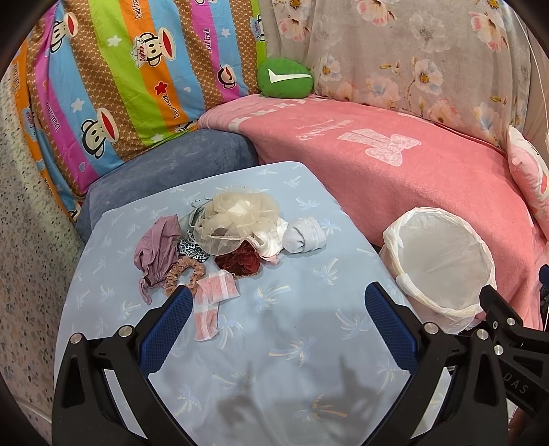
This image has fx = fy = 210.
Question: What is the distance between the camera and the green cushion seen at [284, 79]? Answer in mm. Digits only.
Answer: 1056

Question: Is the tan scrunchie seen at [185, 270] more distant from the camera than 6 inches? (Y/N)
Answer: Y

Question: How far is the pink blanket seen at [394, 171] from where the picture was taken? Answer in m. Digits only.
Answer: 0.438

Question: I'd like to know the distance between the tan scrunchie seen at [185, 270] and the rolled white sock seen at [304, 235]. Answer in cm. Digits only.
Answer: 20.5

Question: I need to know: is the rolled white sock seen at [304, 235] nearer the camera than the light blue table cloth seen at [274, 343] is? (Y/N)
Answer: N

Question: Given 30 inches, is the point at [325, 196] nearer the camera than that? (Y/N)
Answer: Y

